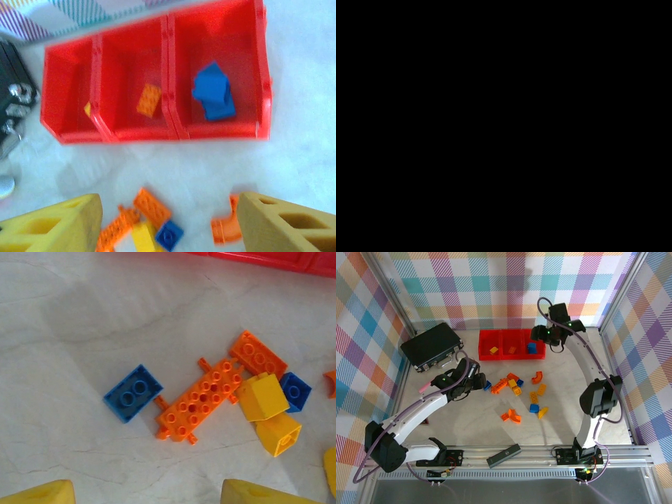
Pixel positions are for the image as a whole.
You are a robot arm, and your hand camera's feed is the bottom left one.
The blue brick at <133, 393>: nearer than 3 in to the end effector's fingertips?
no

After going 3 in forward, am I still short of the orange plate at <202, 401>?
yes

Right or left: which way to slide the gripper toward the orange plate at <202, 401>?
right

